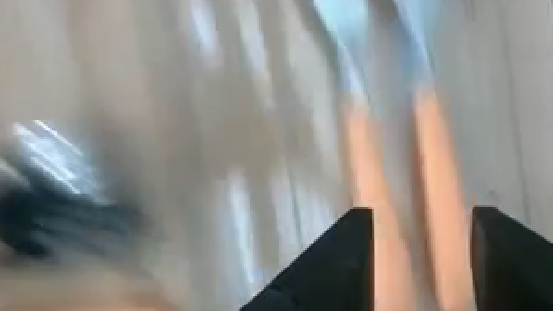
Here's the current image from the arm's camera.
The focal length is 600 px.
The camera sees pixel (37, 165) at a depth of 258mm.
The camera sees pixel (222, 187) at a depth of 271mm.
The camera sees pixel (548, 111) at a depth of 293mm.
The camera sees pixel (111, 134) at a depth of 263mm.
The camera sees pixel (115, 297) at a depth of 265mm.
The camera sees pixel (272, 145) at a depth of 272mm.
